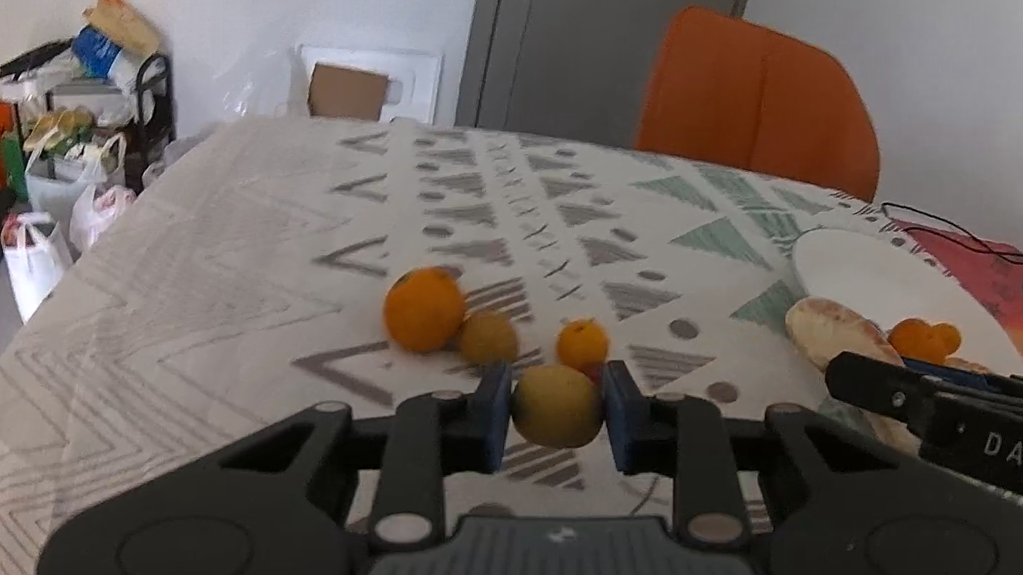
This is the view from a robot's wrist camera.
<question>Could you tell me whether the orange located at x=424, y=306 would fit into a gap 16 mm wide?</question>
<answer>No</answer>
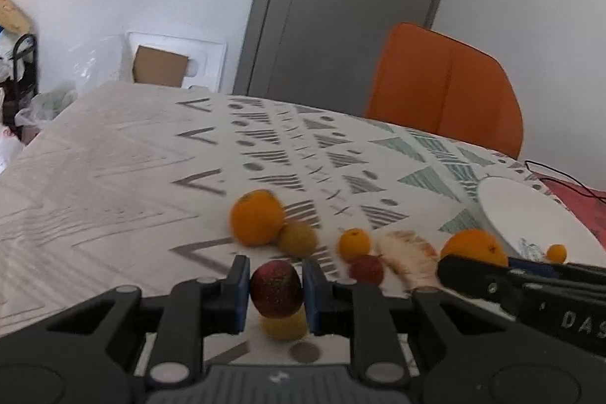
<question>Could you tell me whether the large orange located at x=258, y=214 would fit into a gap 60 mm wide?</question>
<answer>Yes</answer>
